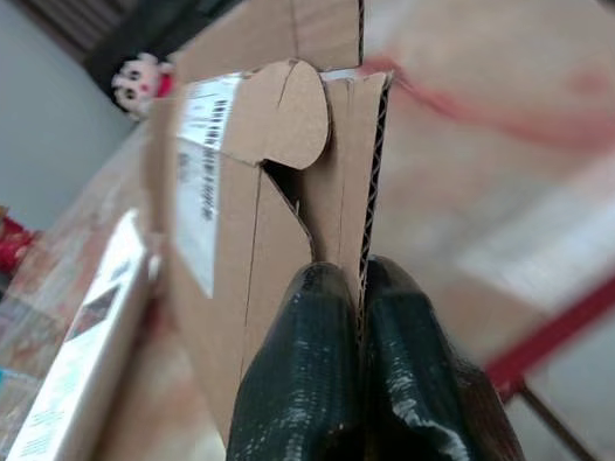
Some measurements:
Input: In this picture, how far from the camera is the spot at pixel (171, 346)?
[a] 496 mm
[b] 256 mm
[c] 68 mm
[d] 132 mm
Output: b
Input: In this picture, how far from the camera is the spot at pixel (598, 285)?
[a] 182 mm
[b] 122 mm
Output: b
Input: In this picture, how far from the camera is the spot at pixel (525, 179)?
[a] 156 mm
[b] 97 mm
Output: a
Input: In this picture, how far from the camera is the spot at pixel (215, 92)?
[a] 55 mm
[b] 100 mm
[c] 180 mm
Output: c
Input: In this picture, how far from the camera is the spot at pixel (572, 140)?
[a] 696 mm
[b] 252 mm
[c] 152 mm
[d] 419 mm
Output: c
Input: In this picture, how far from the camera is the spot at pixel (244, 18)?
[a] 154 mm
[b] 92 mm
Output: a
